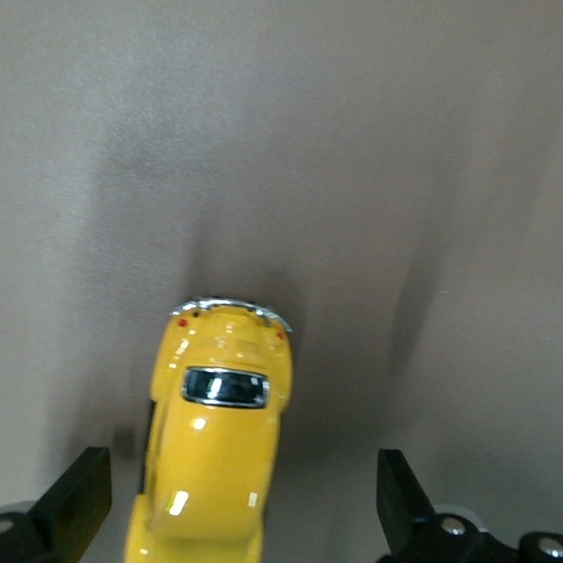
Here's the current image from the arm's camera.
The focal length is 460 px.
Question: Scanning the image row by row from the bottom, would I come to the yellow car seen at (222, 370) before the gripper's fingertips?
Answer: No.

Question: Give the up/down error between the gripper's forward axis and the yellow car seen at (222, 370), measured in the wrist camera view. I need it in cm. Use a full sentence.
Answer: In the wrist camera image, the vertical offset of the yellow car from the gripper's pointing line is 4.0cm up.

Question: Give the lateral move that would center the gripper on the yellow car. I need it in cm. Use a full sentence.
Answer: Relative to the jaws, the side-to-side position of the yellow car is 0.5cm to the left.

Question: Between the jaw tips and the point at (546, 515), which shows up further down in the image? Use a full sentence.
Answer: The point at (546, 515) is further down in the image.

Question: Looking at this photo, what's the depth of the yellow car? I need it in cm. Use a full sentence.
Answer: From where the picture was taken, the yellow car is about 13.5cm away.

